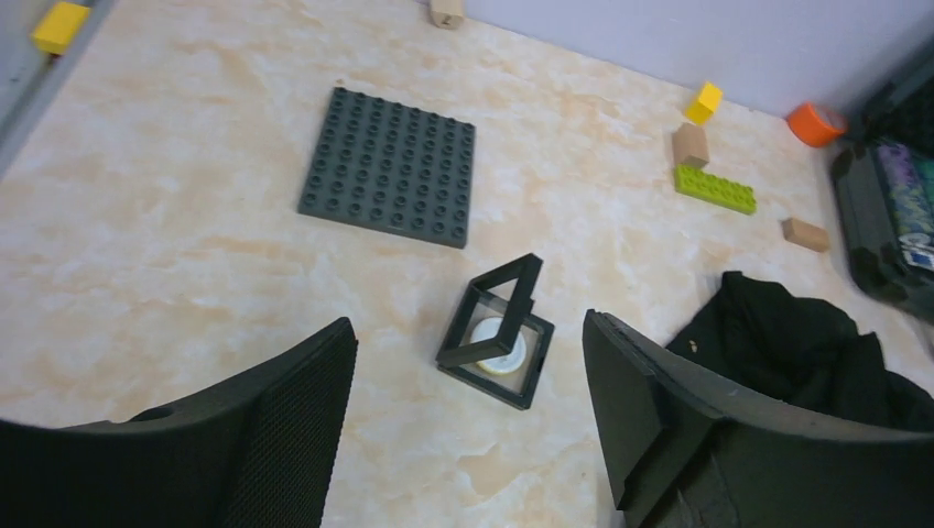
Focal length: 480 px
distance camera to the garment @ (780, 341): 15.2 in
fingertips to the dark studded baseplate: 9.7 in
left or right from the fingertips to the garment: Right
